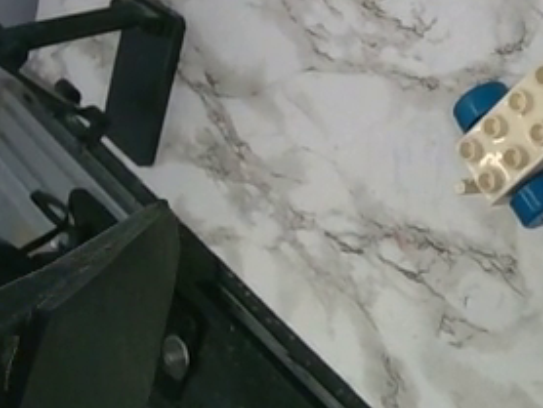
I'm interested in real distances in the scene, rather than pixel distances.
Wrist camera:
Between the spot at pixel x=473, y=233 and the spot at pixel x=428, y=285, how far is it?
3.9 centimetres

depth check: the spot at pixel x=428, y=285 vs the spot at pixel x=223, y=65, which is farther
Probably the spot at pixel x=223, y=65.

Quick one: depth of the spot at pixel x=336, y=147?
42.1 centimetres.

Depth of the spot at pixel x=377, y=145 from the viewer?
Approximately 39.7 centimetres.

